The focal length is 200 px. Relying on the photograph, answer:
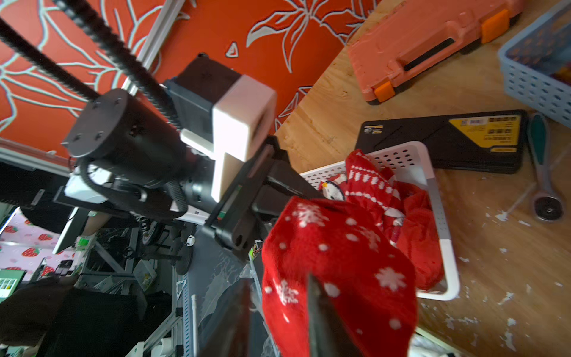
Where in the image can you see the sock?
(340, 263)

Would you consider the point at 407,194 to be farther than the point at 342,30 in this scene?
No

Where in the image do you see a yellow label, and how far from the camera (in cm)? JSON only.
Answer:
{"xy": [489, 131], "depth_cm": 30.8}

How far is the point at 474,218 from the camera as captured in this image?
0.303 metres

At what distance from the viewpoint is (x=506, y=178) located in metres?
0.296

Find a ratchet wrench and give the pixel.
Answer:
(543, 173)

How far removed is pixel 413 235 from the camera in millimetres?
300

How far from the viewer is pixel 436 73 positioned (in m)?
0.420

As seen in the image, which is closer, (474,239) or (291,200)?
(291,200)

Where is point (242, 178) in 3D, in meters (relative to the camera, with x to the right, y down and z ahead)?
(-0.030, 0.003, 0.163)

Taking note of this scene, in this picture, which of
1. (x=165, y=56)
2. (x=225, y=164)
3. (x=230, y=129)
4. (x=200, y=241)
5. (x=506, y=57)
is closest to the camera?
(x=230, y=129)

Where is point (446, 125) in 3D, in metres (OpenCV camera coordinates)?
(0.294, -0.079, 0.350)

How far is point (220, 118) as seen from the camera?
104 millimetres

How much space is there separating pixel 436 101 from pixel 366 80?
14.7cm

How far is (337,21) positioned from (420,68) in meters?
0.368

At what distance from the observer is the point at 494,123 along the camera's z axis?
12.09 inches

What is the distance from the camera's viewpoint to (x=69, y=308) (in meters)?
1.225

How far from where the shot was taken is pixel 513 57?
0.288m

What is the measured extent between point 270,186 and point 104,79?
2.013ft

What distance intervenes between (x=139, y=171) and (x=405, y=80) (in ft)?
1.643
